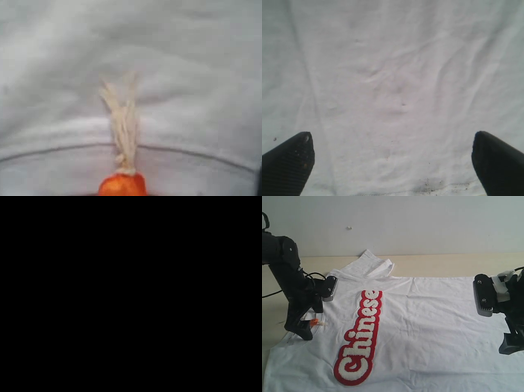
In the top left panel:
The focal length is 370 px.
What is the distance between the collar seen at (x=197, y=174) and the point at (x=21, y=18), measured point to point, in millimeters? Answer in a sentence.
The distance separating the collar seen at (x=197, y=174) and the point at (x=21, y=18) is roughly 75 millimeters.
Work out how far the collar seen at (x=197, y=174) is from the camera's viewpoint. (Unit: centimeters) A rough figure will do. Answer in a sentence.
From the lens, the collar seen at (x=197, y=174) is about 12 centimeters away.
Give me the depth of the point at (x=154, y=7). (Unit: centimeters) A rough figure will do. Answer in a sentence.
In camera coordinates, the point at (x=154, y=7) has a depth of 11 centimeters.
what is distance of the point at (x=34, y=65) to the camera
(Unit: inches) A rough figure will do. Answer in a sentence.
The point at (x=34, y=65) has a depth from the camera of 4 inches.
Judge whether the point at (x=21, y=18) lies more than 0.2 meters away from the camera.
no
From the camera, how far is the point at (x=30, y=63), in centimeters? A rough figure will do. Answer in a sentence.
From where the picture was taken, the point at (x=30, y=63) is about 11 centimeters away.
